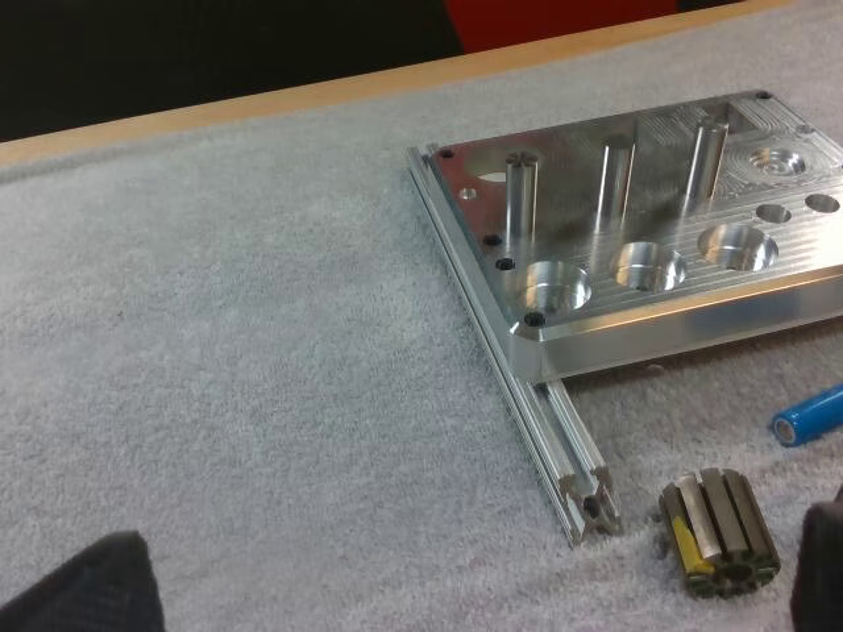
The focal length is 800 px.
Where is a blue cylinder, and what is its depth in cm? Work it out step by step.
Pixel: (810, 415)
Edge pixels: (803, 401), (821, 435)
Size in pixels = sqrt((821 - 803)^2 + (435 - 401)^2) = 38 px
Actual size ≈ 1.8 cm
Depth = focal length * actual size / size in pixels = 800 * 1.8 / 38 = 37.9 cm
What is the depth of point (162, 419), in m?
0.411
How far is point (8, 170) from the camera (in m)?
0.598
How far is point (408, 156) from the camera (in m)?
0.556
